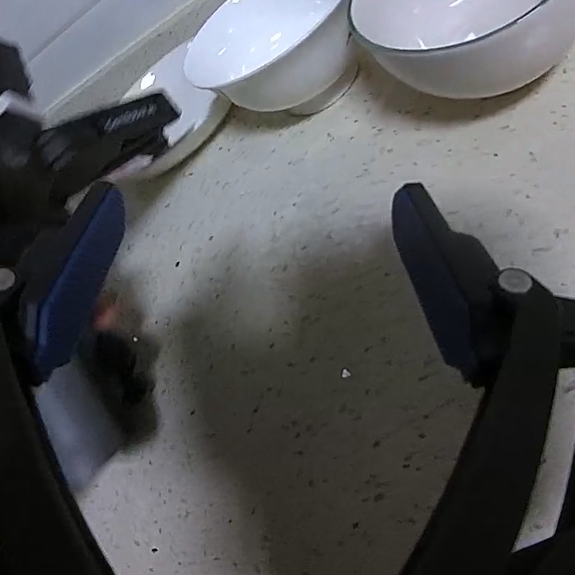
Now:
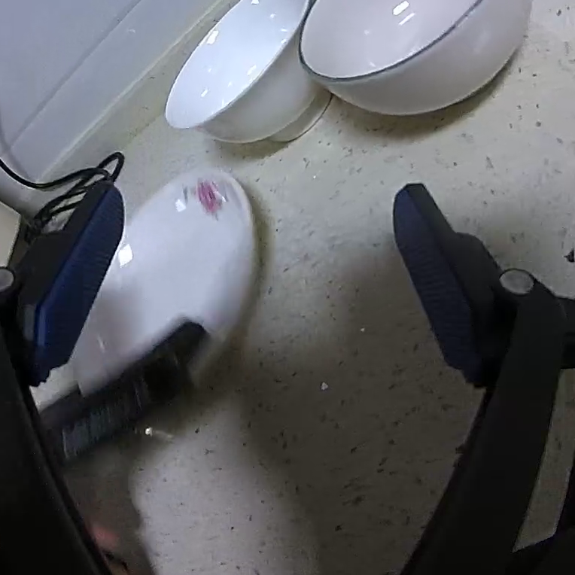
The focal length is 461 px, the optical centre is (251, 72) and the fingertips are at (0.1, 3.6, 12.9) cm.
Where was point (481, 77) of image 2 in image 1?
[534, 71]
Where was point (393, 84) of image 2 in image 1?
[447, 65]
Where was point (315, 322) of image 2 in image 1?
[338, 305]
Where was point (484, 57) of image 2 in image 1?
[541, 52]
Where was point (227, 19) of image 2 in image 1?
out of view
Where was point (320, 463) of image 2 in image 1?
[331, 457]
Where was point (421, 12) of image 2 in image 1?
out of view
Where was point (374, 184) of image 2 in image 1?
[407, 165]
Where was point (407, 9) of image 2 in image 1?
out of view
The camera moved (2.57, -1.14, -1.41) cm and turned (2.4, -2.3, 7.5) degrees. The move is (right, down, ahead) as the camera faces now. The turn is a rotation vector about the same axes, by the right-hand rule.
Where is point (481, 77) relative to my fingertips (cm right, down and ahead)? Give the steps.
Match in image 1: (534, 71)
Lens distortion: too large to triangulate
Depth by eye ~ 15.2 cm
Right of the camera ~ 8.3 cm
Down from the camera ~ 0.2 cm
From the fingertips = (right, down, depth) - fingertips = (8.3, 0.2, 15.2) - (0.1, 3.6, 12.9) = (8.2, -3.4, 2.3) cm
Between the fingers? no
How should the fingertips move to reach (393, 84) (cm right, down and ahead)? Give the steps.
Match in image 1: (447, 65)
Lens distortion: too large to triangulate
Depth by eye ~ 15.6 cm
Right of the camera ~ 5.0 cm
Down from the camera ~ 0.4 cm
From the fingertips = (right, down, depth) - fingertips = (5.0, 0.4, 15.6) - (0.1, 3.6, 12.9) = (4.9, -3.2, 2.7) cm
Between the fingers? no
